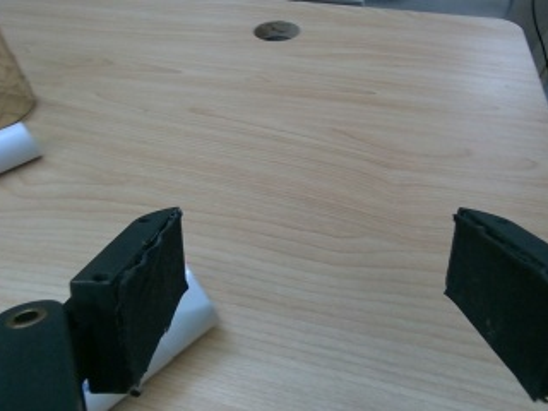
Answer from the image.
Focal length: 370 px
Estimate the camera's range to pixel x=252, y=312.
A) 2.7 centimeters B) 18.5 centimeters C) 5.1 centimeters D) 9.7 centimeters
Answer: B)
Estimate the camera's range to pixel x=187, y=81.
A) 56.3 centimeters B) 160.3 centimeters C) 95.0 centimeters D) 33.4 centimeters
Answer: D)
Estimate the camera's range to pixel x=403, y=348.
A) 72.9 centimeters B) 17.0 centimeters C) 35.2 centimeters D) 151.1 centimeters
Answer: B)
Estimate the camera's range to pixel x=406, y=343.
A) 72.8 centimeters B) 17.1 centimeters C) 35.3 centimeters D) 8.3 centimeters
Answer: B)
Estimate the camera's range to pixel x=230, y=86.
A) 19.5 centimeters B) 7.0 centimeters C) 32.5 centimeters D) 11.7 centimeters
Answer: C)
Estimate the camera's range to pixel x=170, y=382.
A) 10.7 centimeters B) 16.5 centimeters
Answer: B)
